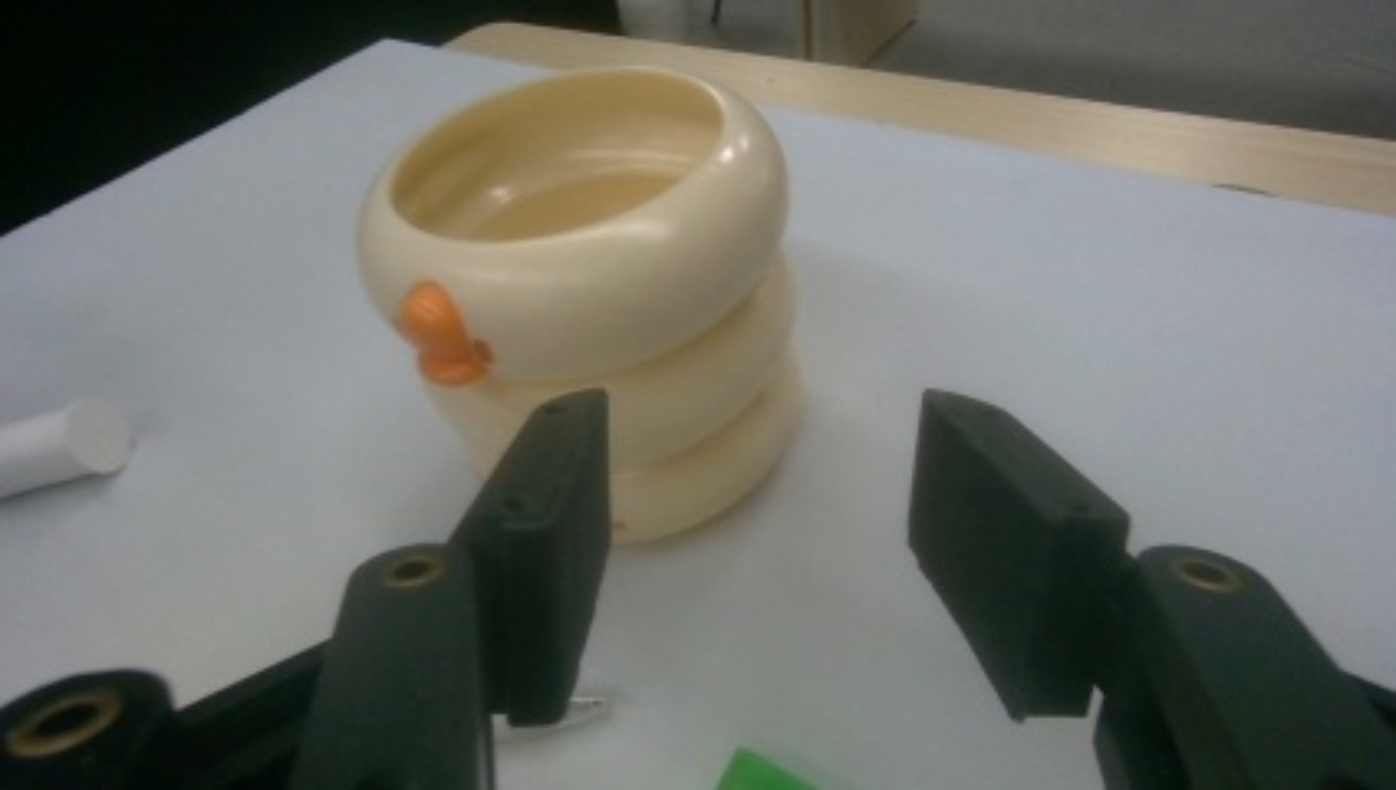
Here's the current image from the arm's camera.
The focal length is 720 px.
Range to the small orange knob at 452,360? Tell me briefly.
The depth of the small orange knob at 452,360 is 142 millimetres.

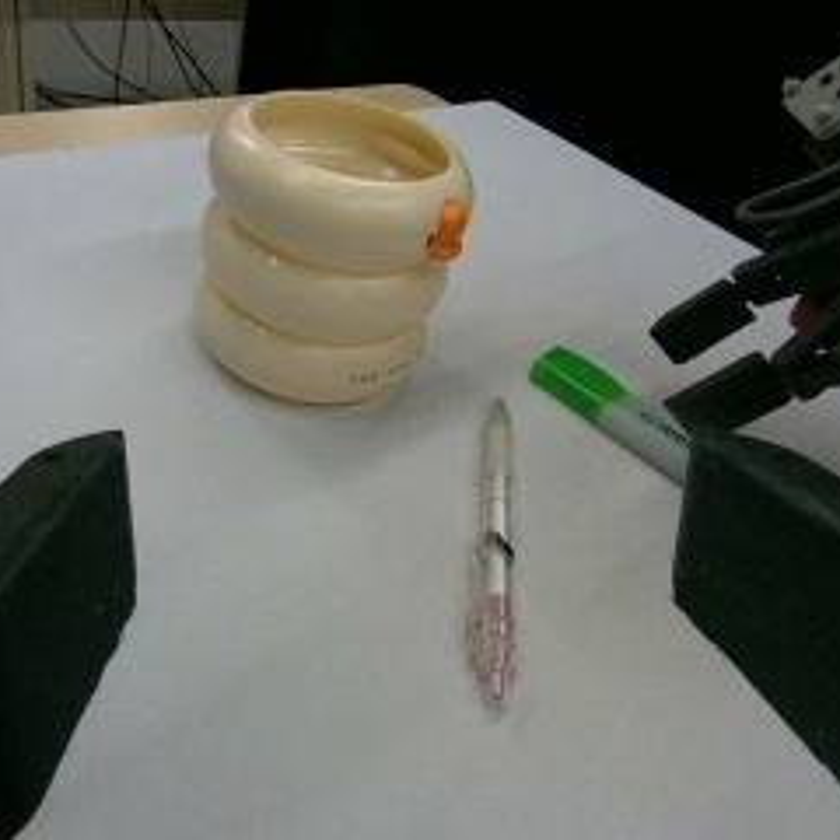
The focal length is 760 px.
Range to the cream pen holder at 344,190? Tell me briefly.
The depth of the cream pen holder at 344,190 is 252 millimetres.

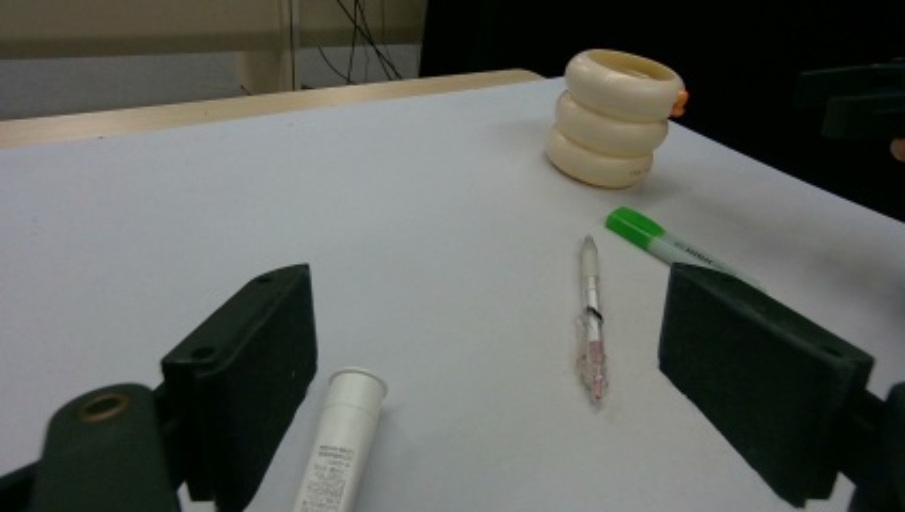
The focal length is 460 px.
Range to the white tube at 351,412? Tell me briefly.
The depth of the white tube at 351,412 is 186 millimetres.

